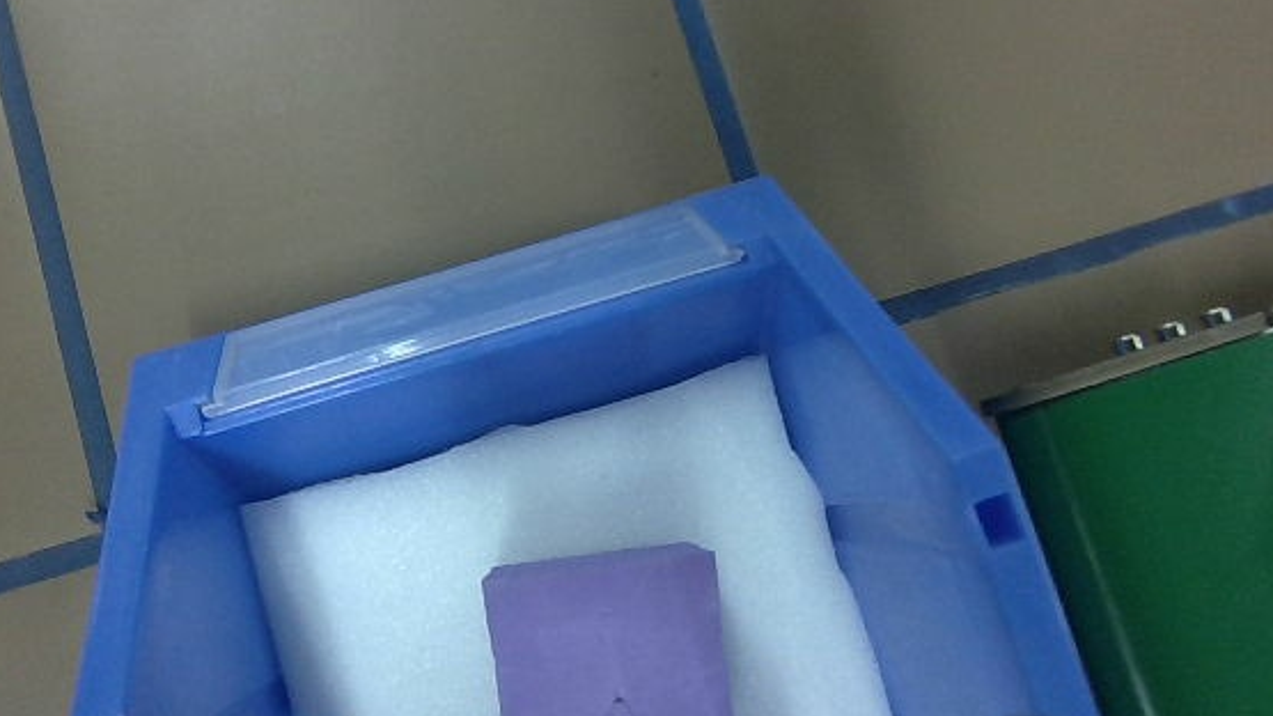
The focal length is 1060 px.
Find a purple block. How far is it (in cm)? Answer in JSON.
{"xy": [608, 641], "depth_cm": 25.9}
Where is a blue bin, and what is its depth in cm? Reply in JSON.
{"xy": [379, 379], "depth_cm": 29.3}
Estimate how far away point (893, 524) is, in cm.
27.1
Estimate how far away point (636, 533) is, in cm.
32.4
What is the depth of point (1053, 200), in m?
0.38
